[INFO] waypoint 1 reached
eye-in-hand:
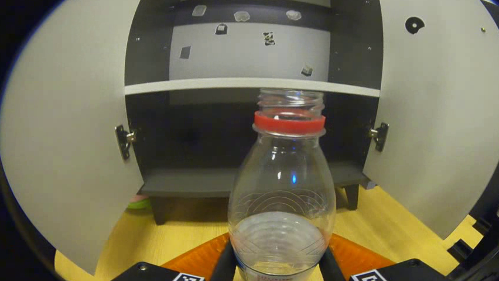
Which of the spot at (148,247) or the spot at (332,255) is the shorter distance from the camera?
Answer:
The spot at (332,255).
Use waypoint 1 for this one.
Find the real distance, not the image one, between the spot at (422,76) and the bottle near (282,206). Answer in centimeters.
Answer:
Around 29.8 cm.
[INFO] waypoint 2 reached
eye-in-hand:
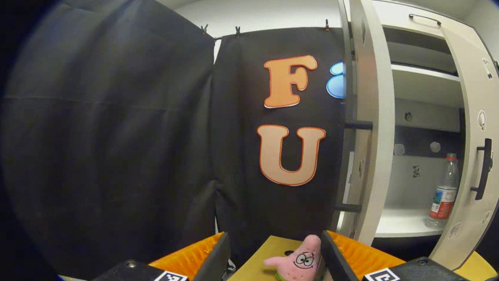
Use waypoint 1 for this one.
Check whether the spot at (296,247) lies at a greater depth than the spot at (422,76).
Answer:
Nope.
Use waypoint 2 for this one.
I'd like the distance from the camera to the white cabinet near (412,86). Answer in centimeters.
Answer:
Around 37.9 cm.
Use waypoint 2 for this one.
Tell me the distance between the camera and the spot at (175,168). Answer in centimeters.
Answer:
Around 74.9 cm.
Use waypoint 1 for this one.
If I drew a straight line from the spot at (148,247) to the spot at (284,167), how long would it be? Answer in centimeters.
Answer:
Around 37.5 cm.
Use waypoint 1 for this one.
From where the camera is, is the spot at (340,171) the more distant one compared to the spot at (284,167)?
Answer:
Yep.
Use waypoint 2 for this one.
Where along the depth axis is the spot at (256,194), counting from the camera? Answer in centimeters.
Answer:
Around 91.4 cm.
